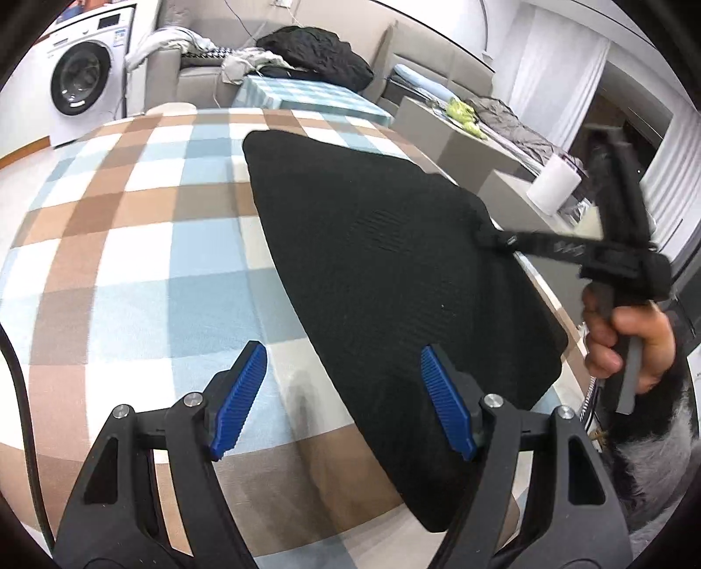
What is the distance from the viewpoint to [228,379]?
83mm

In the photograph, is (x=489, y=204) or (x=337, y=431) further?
(x=489, y=204)

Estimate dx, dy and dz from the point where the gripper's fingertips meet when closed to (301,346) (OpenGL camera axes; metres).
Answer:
(-0.029, -0.015, -0.055)

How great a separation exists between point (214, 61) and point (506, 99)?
4.130 meters

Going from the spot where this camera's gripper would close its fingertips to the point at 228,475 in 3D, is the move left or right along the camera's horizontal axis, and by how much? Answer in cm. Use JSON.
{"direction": "left", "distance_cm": 6.5}

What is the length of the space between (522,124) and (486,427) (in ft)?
11.857

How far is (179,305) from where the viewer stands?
0.570 feet

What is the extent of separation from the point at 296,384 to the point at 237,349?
4.6 cm

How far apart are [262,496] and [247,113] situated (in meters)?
0.604

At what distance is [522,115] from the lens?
117.14 inches

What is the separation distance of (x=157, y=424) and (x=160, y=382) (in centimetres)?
9.7

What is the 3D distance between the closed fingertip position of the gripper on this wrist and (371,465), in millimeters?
87

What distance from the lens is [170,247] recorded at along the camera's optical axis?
0.203 m

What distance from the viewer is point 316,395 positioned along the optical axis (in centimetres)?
16.4

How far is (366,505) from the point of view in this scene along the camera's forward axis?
0.119 meters

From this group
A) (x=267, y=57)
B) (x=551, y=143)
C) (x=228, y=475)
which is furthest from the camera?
(x=551, y=143)

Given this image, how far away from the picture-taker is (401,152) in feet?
1.728

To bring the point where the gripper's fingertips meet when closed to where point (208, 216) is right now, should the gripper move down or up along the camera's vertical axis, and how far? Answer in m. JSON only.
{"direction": "up", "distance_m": 0.094}

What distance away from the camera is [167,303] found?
0.171m

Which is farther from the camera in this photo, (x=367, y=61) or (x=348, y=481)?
(x=367, y=61)

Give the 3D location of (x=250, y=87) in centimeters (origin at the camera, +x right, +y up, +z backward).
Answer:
(-52.6, 106.6, -119.1)

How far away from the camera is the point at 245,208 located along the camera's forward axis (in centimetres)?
26.6

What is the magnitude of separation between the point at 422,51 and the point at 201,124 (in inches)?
127.60

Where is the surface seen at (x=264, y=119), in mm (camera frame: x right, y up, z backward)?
(-155, 309, -455)

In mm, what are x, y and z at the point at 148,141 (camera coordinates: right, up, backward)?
(-311, 214, -306)

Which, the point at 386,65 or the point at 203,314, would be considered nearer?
the point at 203,314

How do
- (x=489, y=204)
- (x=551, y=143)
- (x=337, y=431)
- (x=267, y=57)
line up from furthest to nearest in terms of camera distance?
(x=551, y=143) > (x=267, y=57) > (x=489, y=204) > (x=337, y=431)
